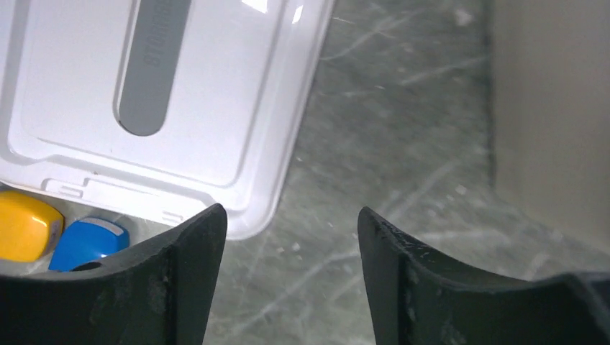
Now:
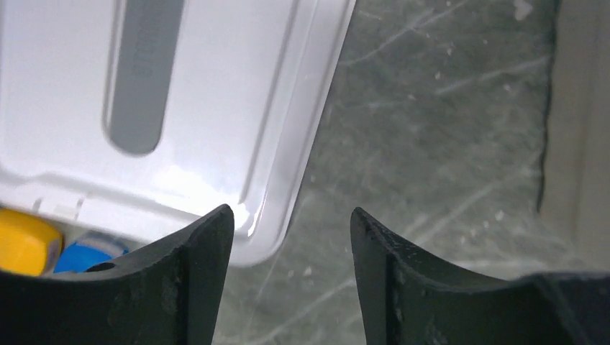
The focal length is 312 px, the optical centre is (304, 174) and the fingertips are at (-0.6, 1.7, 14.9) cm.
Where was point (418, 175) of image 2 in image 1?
[389, 154]
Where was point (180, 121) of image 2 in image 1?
[183, 108]
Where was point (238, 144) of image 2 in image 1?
[233, 127]
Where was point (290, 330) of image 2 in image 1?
[281, 307]
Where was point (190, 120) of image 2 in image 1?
[192, 105]
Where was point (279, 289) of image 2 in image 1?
[269, 265]
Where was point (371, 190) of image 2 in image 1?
[350, 168]
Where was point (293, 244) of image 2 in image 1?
[282, 220]
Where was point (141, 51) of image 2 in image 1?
[152, 43]
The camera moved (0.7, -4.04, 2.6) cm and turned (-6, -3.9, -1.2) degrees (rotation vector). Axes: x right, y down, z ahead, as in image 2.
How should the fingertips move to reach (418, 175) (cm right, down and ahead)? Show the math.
Match in image 1: (389, 154)
Lens distortion: small
Without the rotation = (389, 154) rotated by (6, 3.9, 1.2) degrees = (414, 122)
Disparity in y = 122 - 175 = -53 px
Pixels from centre = 122 - 174 = -52 px
Depth = (focal length * move down - pixels from centre * move ahead) / disparity = (312 * (-4.04) - (-52) * 2.6) / (-53) = (-1260.48 - (-135.2)) / (-53) = -1125.28 / (-53) = 21.2 cm
Right of the camera = (x - centre x) * depth / focal length = (418 - 304) * 21.2 / 312 = 7.7 cm
Down from the camera = (y - centre y) * depth / focal length = (175 - 174) * 21.2 / 312 = 0.1 cm
From the fingertips = (right, down, depth) - fingertips = (7.7, 0.1, 21.2) - (-0.6, 1.7, 14.9) = (8.3, -1.6, 6.3) cm
Between the fingers? no
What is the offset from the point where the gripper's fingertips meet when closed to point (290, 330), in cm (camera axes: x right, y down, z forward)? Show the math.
Match in image 1: (281, 307)
Lens distortion: small
Without the rotation = (281, 307) rotated by (6, 3.9, 1.2) degrees = (300, 269)
Disparity in y = 269 - 330 = -61 px
Pixels from centre = 269 - 174 = 95 px
Depth = (focal length * move down - pixels from centre * move ahead) / disparity = (312 * (-4.04) - 95 * 2.6) / (-61) = (-1260.48 - 247) / (-61) = -1507.48 / (-61) = 24.7 cm
Right of the camera ~ -1.1 cm
Down from the camera ~ 12.5 cm
From the fingertips = (right, down, depth) - fingertips = (-1.1, 12.5, 24.7) - (-0.6, 1.7, 14.9) = (-0.5, 10.8, 9.8) cm
Between the fingers? no
